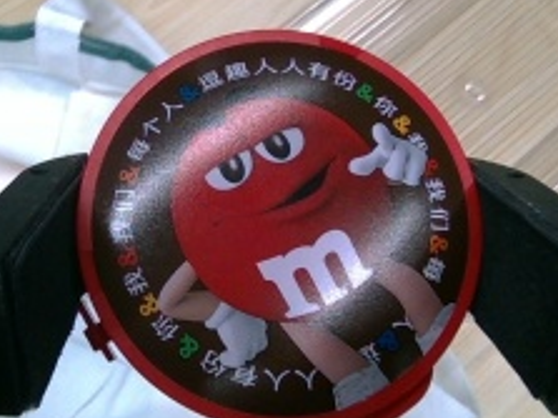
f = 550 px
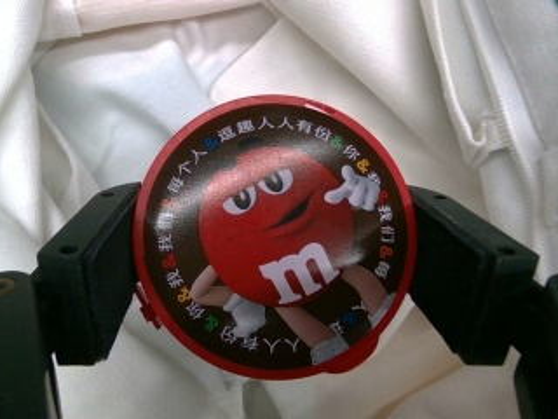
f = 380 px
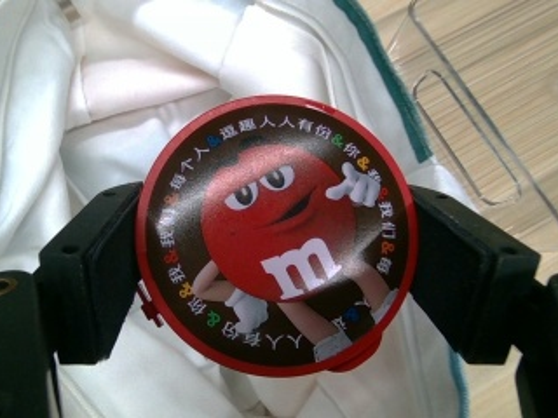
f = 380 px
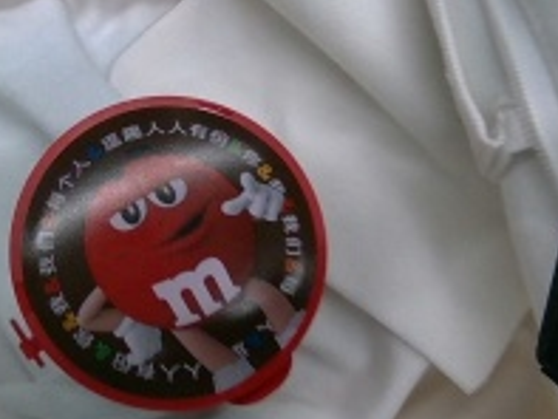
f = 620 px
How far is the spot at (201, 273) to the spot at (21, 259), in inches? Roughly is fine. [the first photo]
1 in
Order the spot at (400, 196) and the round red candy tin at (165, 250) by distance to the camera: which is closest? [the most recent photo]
The round red candy tin at (165, 250)
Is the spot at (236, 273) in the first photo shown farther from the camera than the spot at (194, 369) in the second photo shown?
No
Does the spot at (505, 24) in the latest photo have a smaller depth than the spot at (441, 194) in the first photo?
No
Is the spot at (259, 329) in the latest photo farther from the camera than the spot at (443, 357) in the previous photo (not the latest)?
No
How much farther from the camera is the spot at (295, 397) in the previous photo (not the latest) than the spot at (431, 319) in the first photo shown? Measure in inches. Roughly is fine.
5 in
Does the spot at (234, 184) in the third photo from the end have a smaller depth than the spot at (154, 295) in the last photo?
Yes
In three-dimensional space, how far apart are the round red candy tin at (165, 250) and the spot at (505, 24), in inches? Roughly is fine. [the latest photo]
4 in
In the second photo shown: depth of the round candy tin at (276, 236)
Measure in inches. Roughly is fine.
3 in
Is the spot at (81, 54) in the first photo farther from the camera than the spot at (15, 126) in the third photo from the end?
Yes
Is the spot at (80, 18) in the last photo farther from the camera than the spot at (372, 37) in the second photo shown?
Yes
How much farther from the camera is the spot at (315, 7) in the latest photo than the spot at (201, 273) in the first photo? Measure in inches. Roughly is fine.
4 in
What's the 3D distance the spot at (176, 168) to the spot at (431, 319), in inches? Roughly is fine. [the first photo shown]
2 in
